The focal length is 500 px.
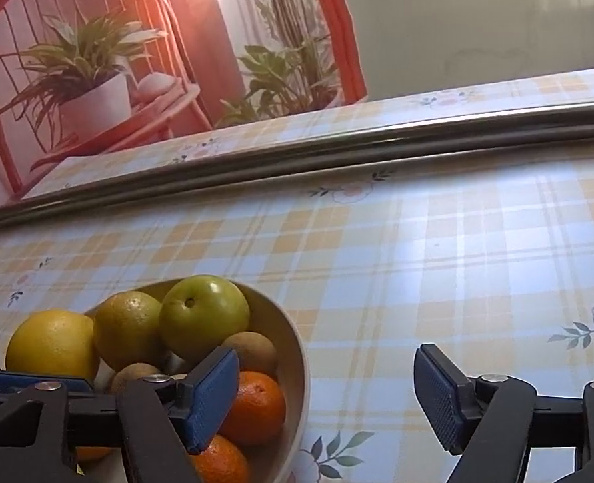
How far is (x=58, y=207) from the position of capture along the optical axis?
0.512 metres

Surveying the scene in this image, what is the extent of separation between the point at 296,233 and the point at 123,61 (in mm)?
680

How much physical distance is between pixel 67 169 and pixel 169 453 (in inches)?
27.73

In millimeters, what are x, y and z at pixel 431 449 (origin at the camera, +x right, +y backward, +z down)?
(55, -188, 86)

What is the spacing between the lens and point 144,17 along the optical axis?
852 millimetres

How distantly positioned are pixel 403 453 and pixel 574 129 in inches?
10.49

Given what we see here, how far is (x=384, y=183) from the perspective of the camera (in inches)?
14.47

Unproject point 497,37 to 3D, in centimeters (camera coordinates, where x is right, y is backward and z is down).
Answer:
(56.9, -126.6, -58.9)

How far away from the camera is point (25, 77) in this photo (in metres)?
0.729

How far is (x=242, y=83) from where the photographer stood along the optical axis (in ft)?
3.463

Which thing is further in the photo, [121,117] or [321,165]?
[121,117]

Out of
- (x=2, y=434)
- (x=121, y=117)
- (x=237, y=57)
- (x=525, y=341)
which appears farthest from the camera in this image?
(x=237, y=57)

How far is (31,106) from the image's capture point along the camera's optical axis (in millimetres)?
750

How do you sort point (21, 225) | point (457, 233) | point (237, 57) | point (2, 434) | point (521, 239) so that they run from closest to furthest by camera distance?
1. point (2, 434)
2. point (521, 239)
3. point (457, 233)
4. point (21, 225)
5. point (237, 57)

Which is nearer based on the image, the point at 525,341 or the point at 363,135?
the point at 525,341

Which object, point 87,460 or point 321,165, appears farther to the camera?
point 321,165

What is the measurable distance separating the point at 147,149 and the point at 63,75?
0.316m

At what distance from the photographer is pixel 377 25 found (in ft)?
4.339

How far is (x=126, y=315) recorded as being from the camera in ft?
0.839

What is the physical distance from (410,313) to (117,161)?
49.5cm

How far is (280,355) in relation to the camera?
0.764 feet

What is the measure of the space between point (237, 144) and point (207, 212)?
0.135 m

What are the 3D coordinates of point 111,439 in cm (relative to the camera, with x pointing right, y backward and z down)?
(-3.6, -8.5, 3.8)
